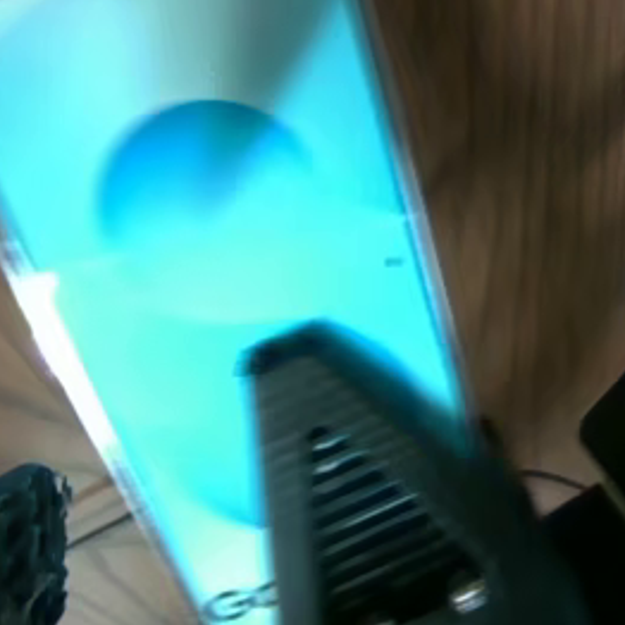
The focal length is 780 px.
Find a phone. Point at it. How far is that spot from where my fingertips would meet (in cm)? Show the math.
Where the fingertips would meet: at (386, 513), depth ≈ 9.5 cm
Phone: at (153, 72), depth ≈ 12.1 cm
Forward = object depth - fingertip depth = 12.1 - 9.5 = 2.6 cm
Right of the fingertips ≈ -3.7 cm
Down from the fingertips ≈ -6.0 cm
Total distance = √(forward² + right² + down²) = √(2.6² + (-3.7)² + (-6.0)²) = 7.5 cm
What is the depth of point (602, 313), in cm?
43.8
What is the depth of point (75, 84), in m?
0.120
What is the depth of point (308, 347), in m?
0.142
